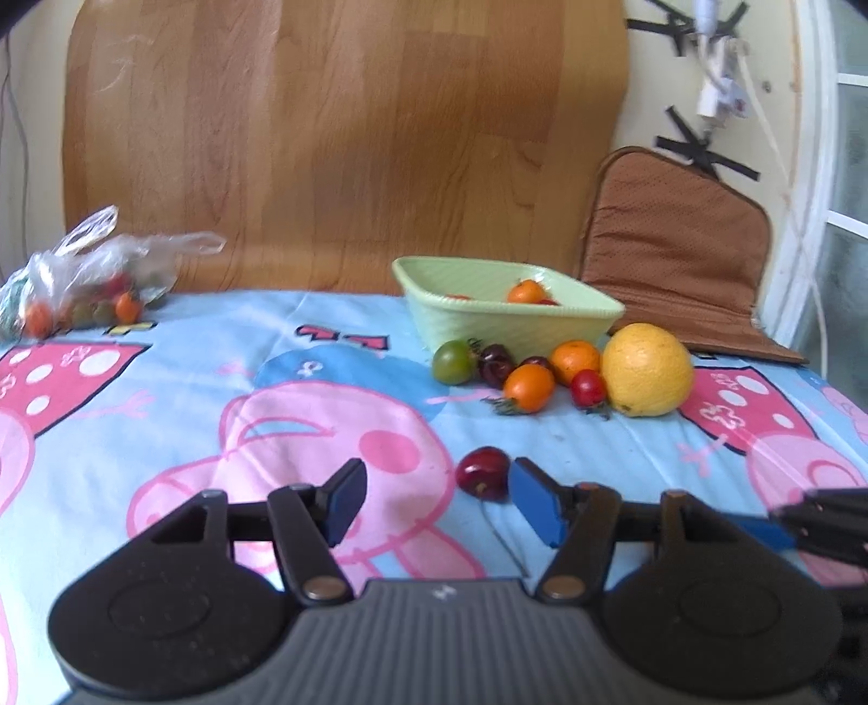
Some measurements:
### To reach the brown chair cushion at (676,243), which way would the green fruit at (453,363) need to slide across the image, right or left?
A. left B. right
B. right

### Which way, left or right, should the brown chair cushion at (676,243) be dragged across the image to reach the orange tomato at (525,292)?
A. left B. right
A. left

### Fingers open to 0.013m. Is the green fruit at (453,363) too wide for them?
A. Yes B. No
A. Yes

### Depth relative to the camera, the orange tomato at (525,292) vs the green fruit at (453,363): closer or farther?
A. farther B. closer
A. farther

